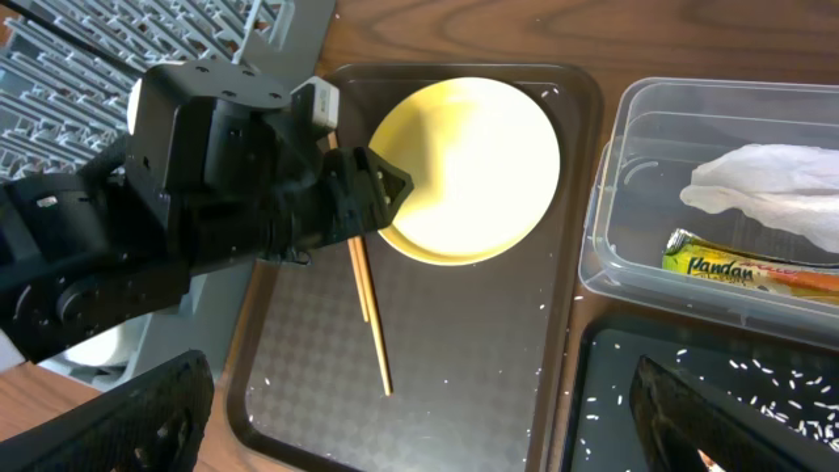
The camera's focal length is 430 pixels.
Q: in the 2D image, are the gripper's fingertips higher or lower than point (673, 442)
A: In the 2D image, the gripper's fingertips appear higher than point (673, 442).
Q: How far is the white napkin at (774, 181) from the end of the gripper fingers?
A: The gap between the jaw tips and the white napkin is about 33 centimeters.
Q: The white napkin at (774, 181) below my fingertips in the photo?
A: No.
